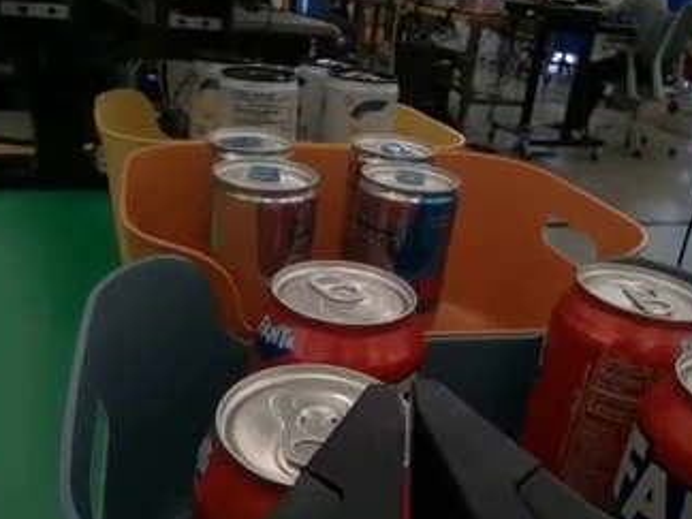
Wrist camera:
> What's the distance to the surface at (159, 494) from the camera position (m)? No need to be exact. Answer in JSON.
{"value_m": 0.30}
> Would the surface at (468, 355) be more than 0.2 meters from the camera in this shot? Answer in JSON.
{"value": true}
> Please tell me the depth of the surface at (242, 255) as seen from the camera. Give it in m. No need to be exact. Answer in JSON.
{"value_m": 0.34}
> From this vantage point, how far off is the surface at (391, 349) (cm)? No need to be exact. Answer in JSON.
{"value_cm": 24}
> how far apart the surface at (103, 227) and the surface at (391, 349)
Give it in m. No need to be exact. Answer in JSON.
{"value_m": 0.42}
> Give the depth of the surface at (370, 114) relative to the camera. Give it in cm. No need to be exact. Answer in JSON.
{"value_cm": 53}
